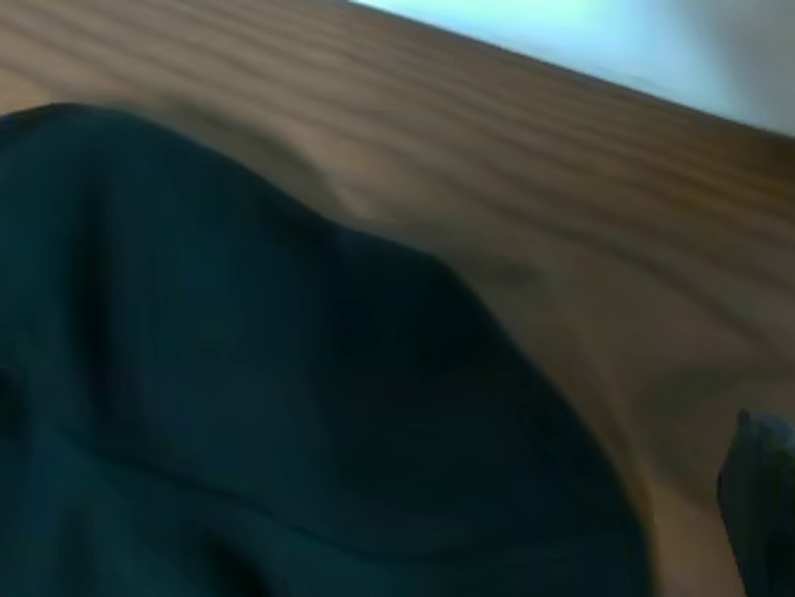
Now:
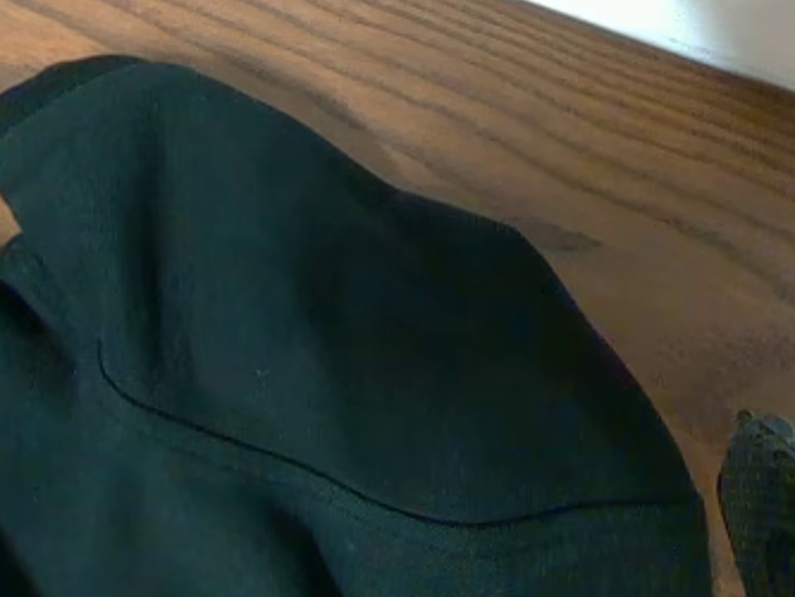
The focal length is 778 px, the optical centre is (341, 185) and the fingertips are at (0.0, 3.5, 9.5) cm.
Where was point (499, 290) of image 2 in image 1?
[436, 322]
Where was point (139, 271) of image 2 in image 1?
[86, 314]
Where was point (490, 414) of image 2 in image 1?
[430, 446]
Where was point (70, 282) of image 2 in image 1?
[20, 328]
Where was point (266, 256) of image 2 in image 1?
[210, 297]
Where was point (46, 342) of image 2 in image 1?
out of view
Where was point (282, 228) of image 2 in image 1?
[225, 269]
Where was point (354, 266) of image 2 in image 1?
[294, 305]
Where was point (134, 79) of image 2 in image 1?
[83, 128]
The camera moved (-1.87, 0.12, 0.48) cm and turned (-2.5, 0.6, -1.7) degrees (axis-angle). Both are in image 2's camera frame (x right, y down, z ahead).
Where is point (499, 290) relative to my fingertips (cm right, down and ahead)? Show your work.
Same point in image 1: (436, 322)
Lens distortion: small
Corrected for the turn = (436, 322) rotated by (2.5, -0.6, 1.7) degrees = (424, 290)
Disparity in x = 424 - 499 = -75 px
Pixels from centre = 424 - 341 = 83 px
Depth = (focal length × move right - pixels from centre × move ahead) / disparity = (778 × (-1.87) - 83 × 0.48) / (-75) = (-1454.86 - 39.84) / (-75) = -1494.7 / (-75) = 19.9 cm
Right of the camera = (x - centre x) × depth / focal length = (499 - 341) × 19.9 / 778 = 4.0 cm
Down from the camera = (y - centre y) × depth / focal length = (290 - 185) × 19.9 / 778 = 2.7 cm
Offset = (right, down, depth) - fingertips = (4.0, 2.7, 19.9) - (0.0, 3.5, 9.5) = (4.0, -0.8, 10.4) cm
Between the fingers? no
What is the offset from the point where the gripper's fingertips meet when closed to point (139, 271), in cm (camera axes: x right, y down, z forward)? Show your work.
Same point in image 1: (86, 314)
Lens distortion: small
Corrected for the turn = (86, 314) rotated by (2.5, -0.6, 1.7) degrees = (75, 272)
Disparity in x = 75 - 139 = -64 px
Pixels from centre = 75 - 341 = -266 px
Depth = (focal length × move right - pixels from centre × move ahead) / disparity = (778 × (-1.87) - (-266) × 0.48) / (-64) = (-1454.86 - (-127.68)) / (-64) = -1327.18 / (-64) = 20.7 cm
Right of the camera = (x - centre x) × depth / focal length = (139 - 341) × 20.7 / 778 = -5.4 cm
Down from the camera = (y - centre y) × depth / focal length = (271 - 185) × 20.7 / 778 = 2.3 cm
Offset = (right, down, depth) - fingertips = (-5.4, 2.3, 20.7) - (0.0, 3.5, 9.5) = (-5.4, -1.2, 11.2) cm
Between the fingers? no
